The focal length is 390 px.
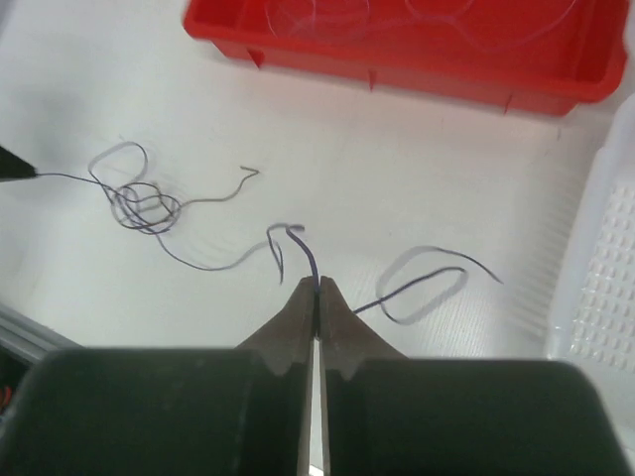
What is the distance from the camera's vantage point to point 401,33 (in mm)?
435

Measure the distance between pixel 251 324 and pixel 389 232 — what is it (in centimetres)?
18.8

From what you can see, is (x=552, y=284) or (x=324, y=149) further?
(x=324, y=149)

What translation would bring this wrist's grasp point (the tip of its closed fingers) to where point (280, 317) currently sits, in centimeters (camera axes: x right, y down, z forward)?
(-0.8, 0.3, -5.2)

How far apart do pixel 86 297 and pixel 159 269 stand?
0.11 metres

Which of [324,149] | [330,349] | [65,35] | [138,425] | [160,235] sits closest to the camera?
[138,425]

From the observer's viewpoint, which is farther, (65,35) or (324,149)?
(65,35)

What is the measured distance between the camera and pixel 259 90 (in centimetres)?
47.6

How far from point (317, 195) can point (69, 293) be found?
1.144 feet

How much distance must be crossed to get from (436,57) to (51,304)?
566mm

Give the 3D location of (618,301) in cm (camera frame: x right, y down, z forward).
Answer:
(28.0, 6.1, 35.5)

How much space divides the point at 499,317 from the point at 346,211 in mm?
194

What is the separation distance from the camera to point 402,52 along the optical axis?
0.43 metres

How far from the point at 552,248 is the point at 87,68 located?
62.9 centimetres

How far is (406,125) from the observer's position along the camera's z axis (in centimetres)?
43.2

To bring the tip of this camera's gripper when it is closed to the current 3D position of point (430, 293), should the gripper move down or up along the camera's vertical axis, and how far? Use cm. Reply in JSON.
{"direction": "down", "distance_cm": 4.1}

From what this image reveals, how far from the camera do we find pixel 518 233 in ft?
1.29

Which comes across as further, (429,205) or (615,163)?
(429,205)

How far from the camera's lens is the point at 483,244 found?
0.40 meters

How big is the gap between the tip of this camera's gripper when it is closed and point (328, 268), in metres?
0.28

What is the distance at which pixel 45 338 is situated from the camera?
1.632 feet

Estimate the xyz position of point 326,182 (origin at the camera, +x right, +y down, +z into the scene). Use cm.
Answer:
(1.0, -6.3, 44.4)

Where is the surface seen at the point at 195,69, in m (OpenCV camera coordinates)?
(-0.158, -0.217, 0.499)

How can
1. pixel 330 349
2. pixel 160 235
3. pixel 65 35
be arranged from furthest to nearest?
1. pixel 65 35
2. pixel 160 235
3. pixel 330 349

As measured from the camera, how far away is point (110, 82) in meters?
0.53

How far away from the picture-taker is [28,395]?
31 millimetres

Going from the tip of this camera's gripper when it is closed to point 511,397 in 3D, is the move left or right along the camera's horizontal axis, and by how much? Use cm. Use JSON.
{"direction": "right", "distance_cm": 1.6}
